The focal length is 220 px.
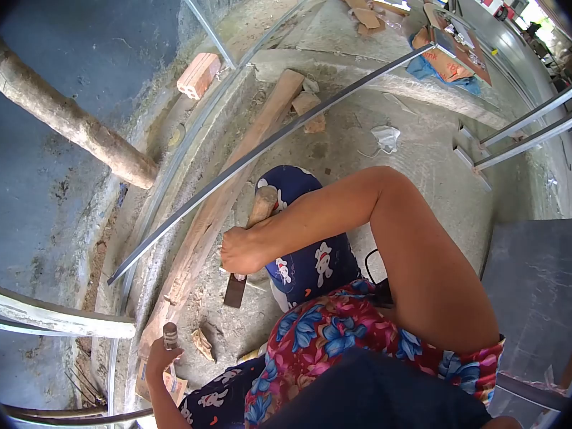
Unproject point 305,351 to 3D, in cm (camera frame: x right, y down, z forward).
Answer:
(2.5, 17.1, 23.8)

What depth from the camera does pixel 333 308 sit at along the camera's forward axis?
0.270 m

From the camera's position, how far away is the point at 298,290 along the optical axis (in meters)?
0.400

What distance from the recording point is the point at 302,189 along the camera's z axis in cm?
32.8

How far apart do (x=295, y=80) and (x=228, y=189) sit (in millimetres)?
430

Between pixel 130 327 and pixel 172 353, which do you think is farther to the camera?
pixel 130 327

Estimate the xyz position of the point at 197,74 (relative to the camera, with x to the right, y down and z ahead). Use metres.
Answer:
(-0.273, -0.436, 0.548)

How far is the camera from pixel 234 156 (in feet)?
2.036

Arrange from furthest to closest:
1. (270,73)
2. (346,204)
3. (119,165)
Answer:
(270,73) > (119,165) > (346,204)

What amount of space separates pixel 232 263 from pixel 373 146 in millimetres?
660

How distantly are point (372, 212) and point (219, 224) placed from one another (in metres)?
0.469

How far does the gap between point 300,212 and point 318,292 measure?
0.183m

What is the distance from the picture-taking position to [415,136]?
0.745 metres

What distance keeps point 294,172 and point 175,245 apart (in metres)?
0.517

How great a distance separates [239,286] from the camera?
405 mm

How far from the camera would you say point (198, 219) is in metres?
0.596

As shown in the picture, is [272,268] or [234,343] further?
[234,343]

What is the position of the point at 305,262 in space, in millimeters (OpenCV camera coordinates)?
(32, 80, 359)

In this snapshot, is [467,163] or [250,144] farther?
[467,163]

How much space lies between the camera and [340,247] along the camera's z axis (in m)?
0.379

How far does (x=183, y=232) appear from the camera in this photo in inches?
26.72

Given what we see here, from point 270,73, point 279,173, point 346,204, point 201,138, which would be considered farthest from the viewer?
point 270,73

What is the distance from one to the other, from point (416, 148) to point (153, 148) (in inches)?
37.77
